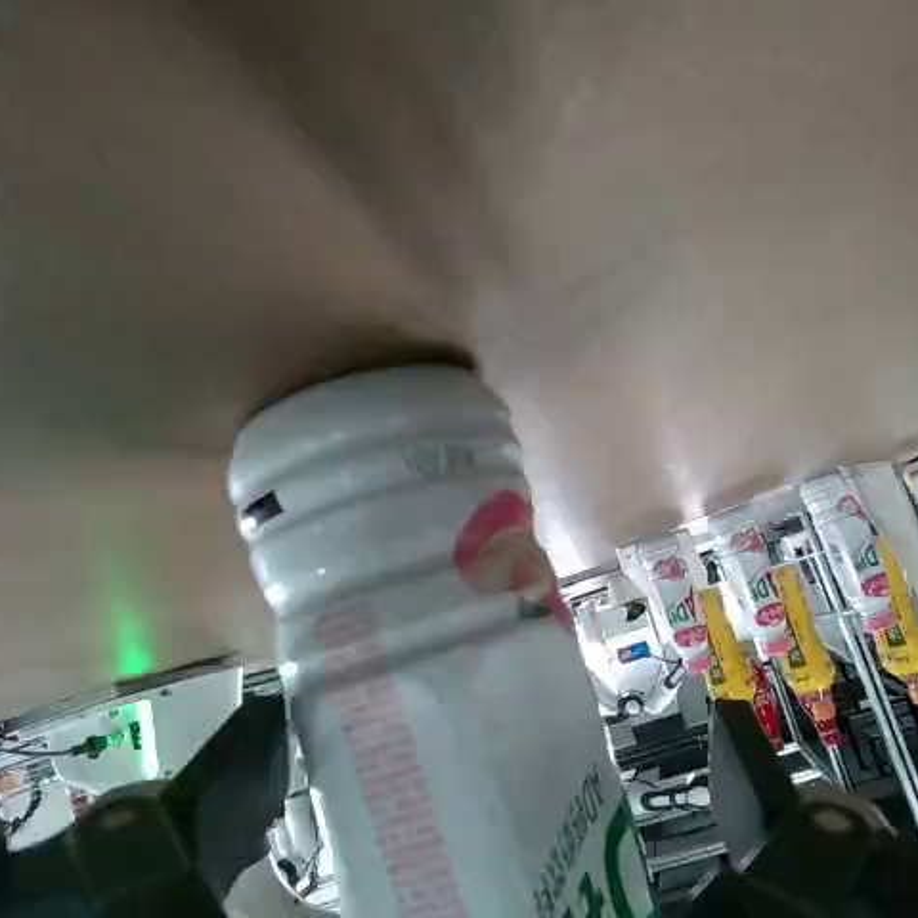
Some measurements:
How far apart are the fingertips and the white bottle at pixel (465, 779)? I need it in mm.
Estimated at 25 millimetres.
